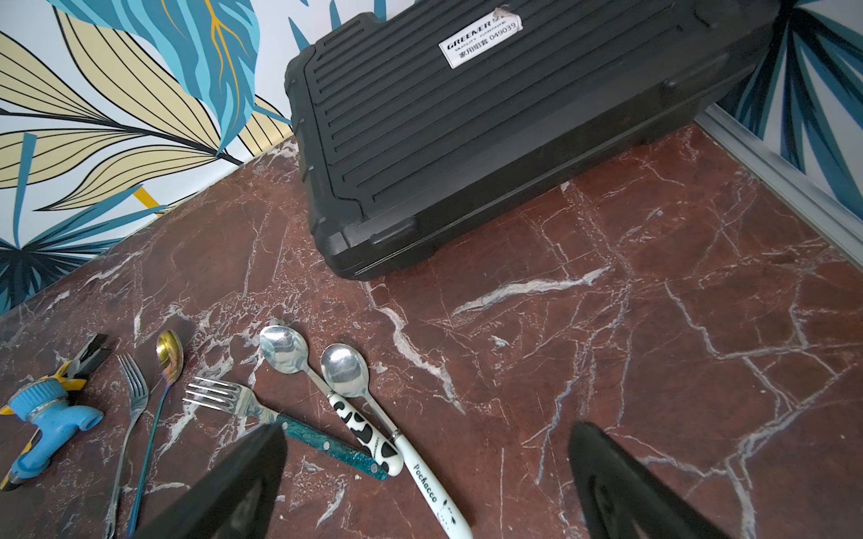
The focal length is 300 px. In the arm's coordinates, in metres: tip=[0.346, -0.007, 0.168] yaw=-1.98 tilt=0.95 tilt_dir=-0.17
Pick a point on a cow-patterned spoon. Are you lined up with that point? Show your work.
Cow-patterned spoon: pixel (283, 349)
Where the gripper would land if lowered straight down: (491, 428)
Gap right in the picture ≈ -0.185 m
Gap up in the picture ≈ 0.059 m
Picture right, in the arm's axes = (cos(yaw), sin(yaw)) = (cos(-1.98), sin(-1.98)) = (-0.398, -0.917)
Picture up, in the arm's axes = (-sin(yaw), cos(yaw)) = (0.917, -0.398)
Move = gap right × picture right + gap up × picture up = -0.185 × (-0.398, -0.917) + 0.059 × (0.917, -0.398) = (0.128, 0.146) m
New position = tip + move = (0.346, -0.007) + (0.128, 0.146) = (0.474, 0.139) m
Distance to move = √(0.128² + 0.146²) = 0.194 m
Lined up (within 0.02 m)? 0.194 ≥ 0.02, so no
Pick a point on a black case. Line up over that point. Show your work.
Black case: pixel (429, 144)
Where the gripper would land if lowered straight down: (491, 428)
Gap right in the picture ≈ -0.021 m
Gap up in the picture ≈ 0.190 m
Picture right, in the arm's axes = (cos(yaw), sin(yaw)) = (cos(-1.98), sin(-1.98)) = (-0.398, -0.917)
Picture up, in the arm's axes = (-sin(yaw), cos(yaw)) = (0.917, -0.398)
Move = gap right × picture right + gap up × picture up = -0.021 × (-0.398, -0.917) + 0.190 × (0.917, -0.398) = (0.183, -0.056) m
New position = tip + move = (0.346, -0.007) + (0.183, -0.056) = (0.529, -0.063) m
Distance to move = √(0.183² + (-0.056)²) = 0.191 m
Already lined up (within 0.02 m)? 0.191 ≥ 0.02, so no
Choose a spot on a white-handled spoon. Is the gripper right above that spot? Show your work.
White-handled spoon: pixel (343, 364)
Where the gripper would land if lowered straight down: (491, 428)
Gap right in the picture ≈ -0.125 m
Gap up in the picture ≈ 0.046 m
Picture right, in the arm's axes = (cos(yaw), sin(yaw)) = (cos(-1.98), sin(-1.98)) = (-0.398, -0.917)
Picture up, in the arm's axes = (-sin(yaw), cos(yaw)) = (0.917, -0.398)
Move = gap right × picture right + gap up × picture up = -0.125 × (-0.398, -0.917) + 0.046 × (0.917, -0.398) = (0.092, 0.096) m
New position = tip + move = (0.346, -0.007) + (0.092, 0.096) = (0.438, 0.089) m
Distance to move = √(0.092² + 0.096²) = 0.133 m
Lined up (within 0.02 m)? 0.133 ≥ 0.02, so no
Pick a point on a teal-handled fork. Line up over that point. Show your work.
Teal-handled fork: pixel (223, 395)
Where the gripper would land if lowered straight down: (491, 428)
Gap right in the picture ≈ -0.271 m
Gap up in the picture ≈ 0.024 m
Picture right, in the arm's axes = (cos(yaw), sin(yaw)) = (cos(-1.98), sin(-1.98)) = (-0.398, -0.917)
Picture up, in the arm's axes = (-sin(yaw), cos(yaw)) = (0.917, -0.398)
Move = gap right × picture right + gap up × picture up = -0.271 × (-0.398, -0.917) + 0.024 × (0.917, -0.398) = (0.130, 0.239) m
New position = tip + move = (0.346, -0.007) + (0.130, 0.239) = (0.476, 0.232) m
Distance to move = √(0.130² + 0.239²) = 0.272 m
Already lined up (within 0.02 m)? 0.272 ≥ 0.02, so no
